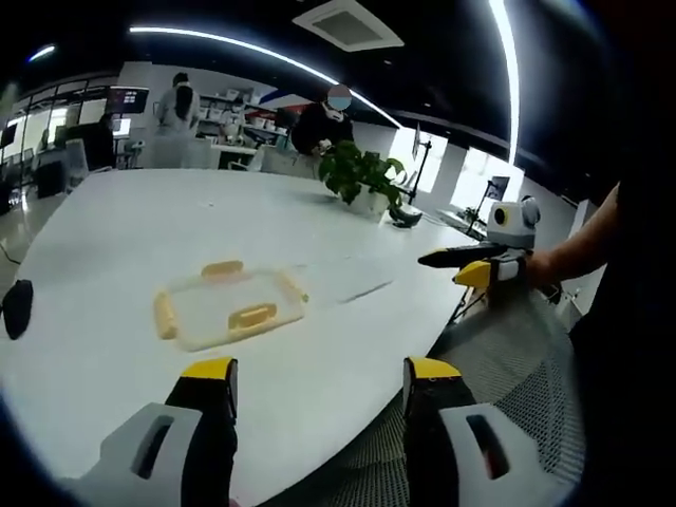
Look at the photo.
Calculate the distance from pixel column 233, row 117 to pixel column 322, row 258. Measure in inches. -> The distance is about 214.4 in.
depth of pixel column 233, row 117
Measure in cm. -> Roughly 419.0 cm from the viewpoint.
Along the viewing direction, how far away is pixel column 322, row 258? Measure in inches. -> Its depth is about 18.1 in.
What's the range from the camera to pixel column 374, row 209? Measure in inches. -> Around 35.6 in.
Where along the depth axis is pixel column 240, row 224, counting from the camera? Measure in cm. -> About 48.9 cm from the camera.
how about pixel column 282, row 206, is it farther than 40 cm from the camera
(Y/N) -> Y
